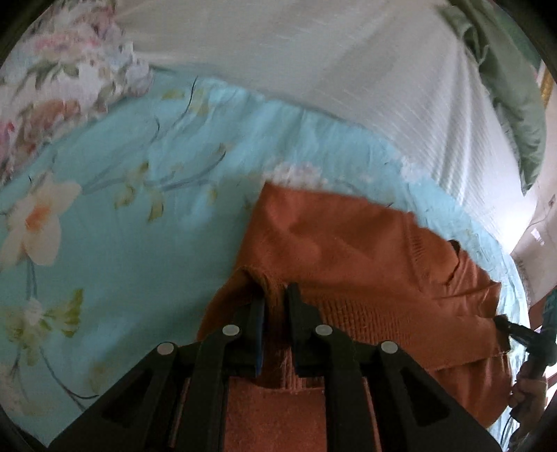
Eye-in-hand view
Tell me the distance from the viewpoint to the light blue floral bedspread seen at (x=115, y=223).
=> The light blue floral bedspread seen at (x=115, y=223) lies at roughly 11.4 centimeters from the camera.
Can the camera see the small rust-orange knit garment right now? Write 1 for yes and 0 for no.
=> 1
